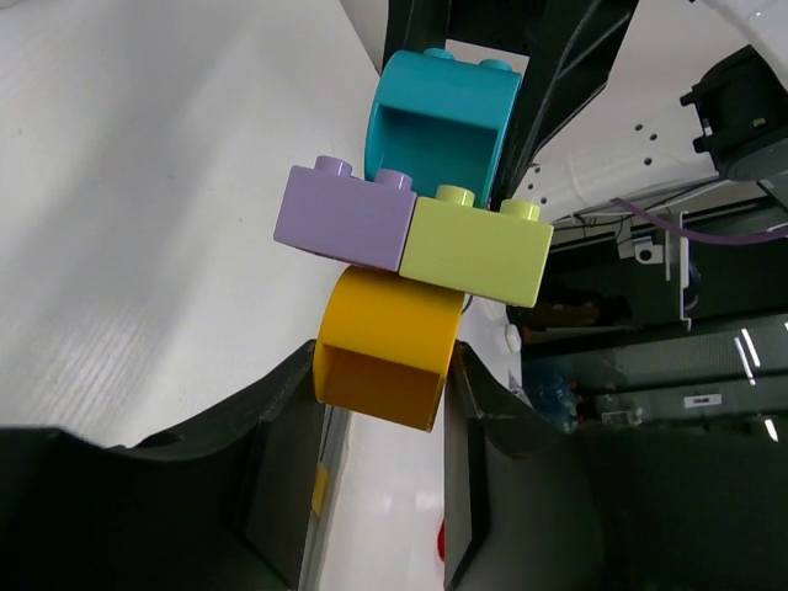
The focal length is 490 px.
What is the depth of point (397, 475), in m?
0.492
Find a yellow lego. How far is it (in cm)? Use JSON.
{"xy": [483, 253], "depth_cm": 11.0}
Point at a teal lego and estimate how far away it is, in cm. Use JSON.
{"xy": [441, 110], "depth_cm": 11.3}
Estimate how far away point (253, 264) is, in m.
0.367
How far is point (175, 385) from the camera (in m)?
0.284
